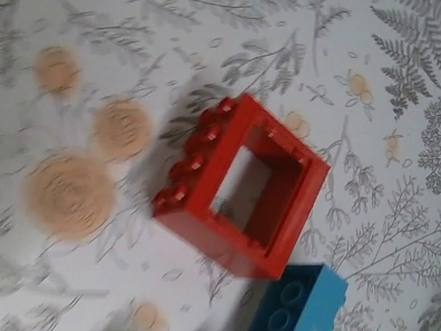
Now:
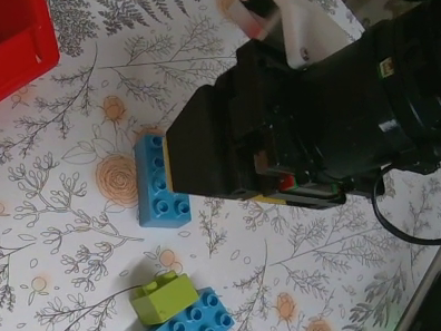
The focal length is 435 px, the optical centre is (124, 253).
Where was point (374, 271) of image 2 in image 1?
[432, 292]
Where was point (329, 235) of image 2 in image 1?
[378, 249]
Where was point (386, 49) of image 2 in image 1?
moved
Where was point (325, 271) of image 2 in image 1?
[370, 302]
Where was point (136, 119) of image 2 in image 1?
[96, 88]
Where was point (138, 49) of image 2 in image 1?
out of view
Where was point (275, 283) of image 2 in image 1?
out of view
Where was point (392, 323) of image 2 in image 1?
out of view
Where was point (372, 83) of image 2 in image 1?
out of view
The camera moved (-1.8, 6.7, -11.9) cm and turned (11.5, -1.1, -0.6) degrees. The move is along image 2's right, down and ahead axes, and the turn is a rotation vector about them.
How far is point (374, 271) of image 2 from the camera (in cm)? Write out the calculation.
Same point in image 1: (432, 292)
Lens distortion: too large to triangulate
Depth by eye: about 38.5 cm
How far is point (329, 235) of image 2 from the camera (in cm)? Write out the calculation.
Same point in image 1: (378, 249)
Lens distortion: small
With the camera's turn undone = (378, 249) rotated by (-11.5, 1.1, 0.6) degrees = (394, 341)
Disparity in y = 341 - 235 = 106 px
Pixels from centre = 341 - 253 = 88 px
Depth = (focal length * move down - pixels from centre * move ahead) / disparity = (435 * 6.7 - 88 * (-11.9)) / 106 = (2914.5 - (-1047.2)) / 106 = 3961.7 / 106 = 37.4 cm
